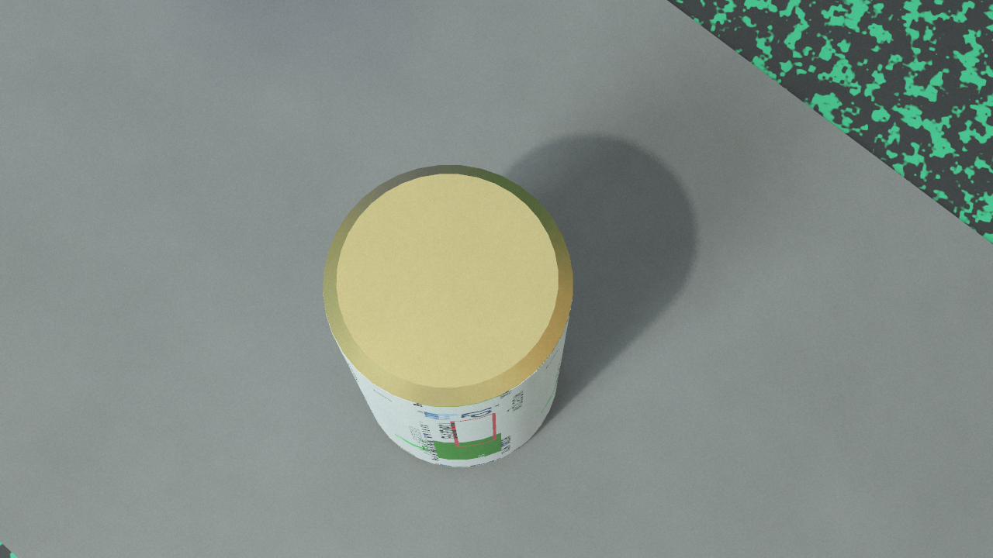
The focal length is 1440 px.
distance from camera to the can at (x=451, y=311): 37.3 cm
the point at (x=468, y=453) range from camera: 45.1 cm
the point at (x=164, y=218) observed depth: 50.8 cm
measured depth of the point at (x=517, y=25): 52.7 cm
camera depth of the point at (x=953, y=389): 49.0 cm
which nearer the point at (x=329, y=320) or the point at (x=437, y=446): the point at (x=329, y=320)
the point at (x=226, y=489) depth (from camera): 48.3 cm
